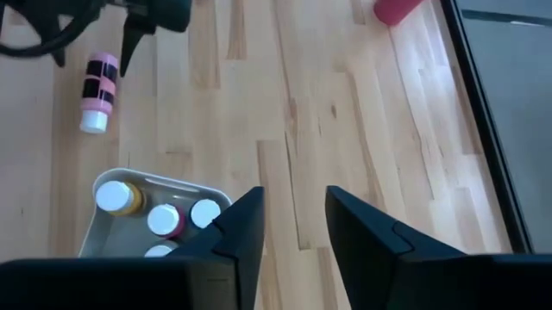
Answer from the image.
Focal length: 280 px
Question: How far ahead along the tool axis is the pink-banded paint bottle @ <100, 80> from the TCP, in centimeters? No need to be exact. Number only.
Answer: 25

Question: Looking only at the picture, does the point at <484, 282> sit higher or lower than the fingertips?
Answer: lower

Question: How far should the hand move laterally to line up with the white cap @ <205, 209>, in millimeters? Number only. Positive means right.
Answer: -75

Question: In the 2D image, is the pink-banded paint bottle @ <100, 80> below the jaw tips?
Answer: no

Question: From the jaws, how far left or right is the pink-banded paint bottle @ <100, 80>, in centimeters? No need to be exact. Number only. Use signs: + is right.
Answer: -22

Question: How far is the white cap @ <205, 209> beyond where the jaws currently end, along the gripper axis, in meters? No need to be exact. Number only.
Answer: 0.13

